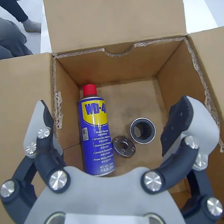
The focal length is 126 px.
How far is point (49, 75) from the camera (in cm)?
19.1
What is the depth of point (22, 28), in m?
1.191
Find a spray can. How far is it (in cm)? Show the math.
Location: (95, 132)
Endpoints: (79, 131), (108, 128)
Apparent size = √((108 - 79)² + (131 - 128)²) = 29 px
True size ≈ 6.1 cm
Distance from the camera = focal length × true size / apparent size = 126 × 6.1 / 29 = 26.5 cm
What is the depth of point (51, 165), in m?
0.067
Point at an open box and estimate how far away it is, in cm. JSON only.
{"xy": [115, 9], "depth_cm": 19.9}
